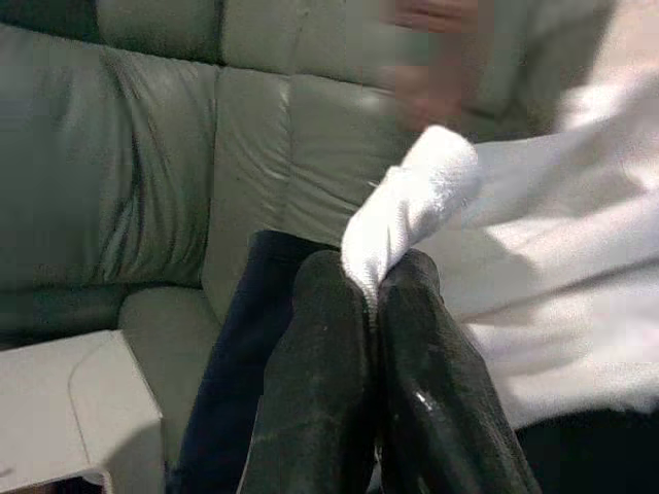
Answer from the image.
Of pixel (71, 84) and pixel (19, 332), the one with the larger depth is pixel (19, 332).
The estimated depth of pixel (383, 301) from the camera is 7.0 cm.
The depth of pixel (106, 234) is 83.1 cm.
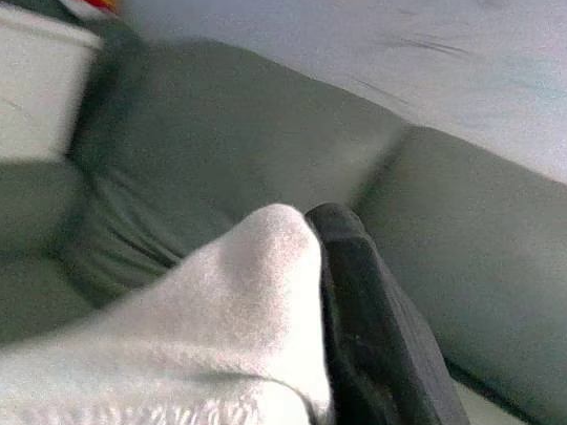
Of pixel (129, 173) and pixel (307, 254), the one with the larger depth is pixel (129, 173).
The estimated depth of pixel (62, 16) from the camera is 99.8 cm.
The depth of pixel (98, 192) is 82.3 cm.
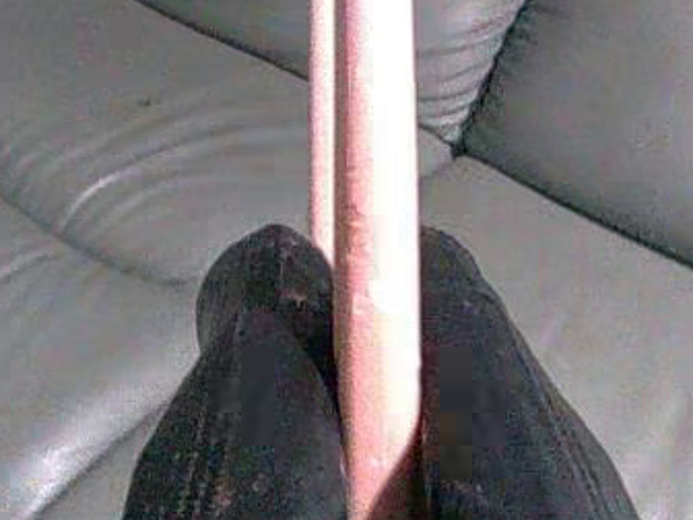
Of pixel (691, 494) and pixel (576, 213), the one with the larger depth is pixel (576, 213).
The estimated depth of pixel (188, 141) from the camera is 61.2 cm.
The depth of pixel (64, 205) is 54.3 cm.
